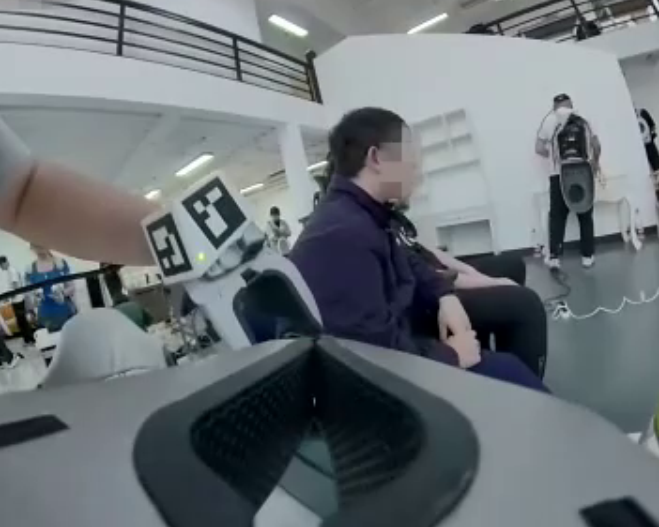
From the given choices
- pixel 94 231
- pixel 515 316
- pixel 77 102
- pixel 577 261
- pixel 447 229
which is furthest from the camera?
pixel 447 229

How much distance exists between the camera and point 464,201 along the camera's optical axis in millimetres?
3181

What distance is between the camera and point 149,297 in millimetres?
4041

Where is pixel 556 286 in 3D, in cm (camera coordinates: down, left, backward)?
(26.8, -187.6, -204.9)

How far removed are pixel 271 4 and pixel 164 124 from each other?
3.065m

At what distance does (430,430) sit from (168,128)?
395.3 centimetres

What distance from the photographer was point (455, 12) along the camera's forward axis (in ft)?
16.955

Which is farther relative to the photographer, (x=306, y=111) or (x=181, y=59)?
(x=306, y=111)

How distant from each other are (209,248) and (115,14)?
3515mm

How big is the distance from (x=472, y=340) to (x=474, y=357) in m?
0.047

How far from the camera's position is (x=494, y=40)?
2373 mm

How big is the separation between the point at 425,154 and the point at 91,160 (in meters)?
4.779

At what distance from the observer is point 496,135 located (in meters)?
2.751

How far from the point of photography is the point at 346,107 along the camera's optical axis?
3.727 meters

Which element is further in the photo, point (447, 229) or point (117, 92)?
point (447, 229)

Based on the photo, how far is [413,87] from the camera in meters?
3.087

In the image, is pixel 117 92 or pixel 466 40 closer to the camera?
pixel 117 92

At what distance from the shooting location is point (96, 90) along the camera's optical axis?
65.77 inches

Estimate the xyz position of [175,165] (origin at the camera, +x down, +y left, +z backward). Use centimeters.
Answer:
(-171.0, 286.7, -459.4)

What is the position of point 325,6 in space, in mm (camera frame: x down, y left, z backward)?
(-5179, 37, -4269)

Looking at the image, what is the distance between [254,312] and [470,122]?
136.74 inches

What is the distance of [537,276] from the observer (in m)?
2.388

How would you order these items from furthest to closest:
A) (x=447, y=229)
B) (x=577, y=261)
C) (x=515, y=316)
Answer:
(x=447, y=229) → (x=577, y=261) → (x=515, y=316)
